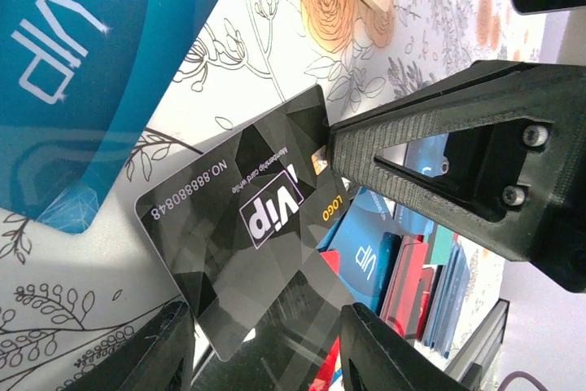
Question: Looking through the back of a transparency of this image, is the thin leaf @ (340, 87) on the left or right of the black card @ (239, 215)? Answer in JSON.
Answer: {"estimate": "left"}

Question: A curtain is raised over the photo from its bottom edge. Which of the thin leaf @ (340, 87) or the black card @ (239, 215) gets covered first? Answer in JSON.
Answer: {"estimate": "the black card"}

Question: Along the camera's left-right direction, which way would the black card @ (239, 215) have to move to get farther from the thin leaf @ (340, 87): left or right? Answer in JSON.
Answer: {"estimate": "left"}

